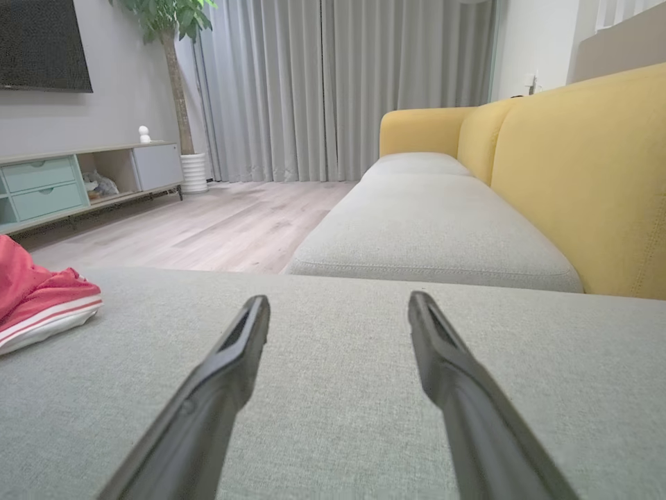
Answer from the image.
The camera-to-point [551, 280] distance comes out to 60cm.
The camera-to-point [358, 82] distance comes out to 355cm.
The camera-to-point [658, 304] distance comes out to 41cm.
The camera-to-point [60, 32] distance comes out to 228cm.
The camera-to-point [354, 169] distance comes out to 381cm.
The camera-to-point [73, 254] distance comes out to 186cm.
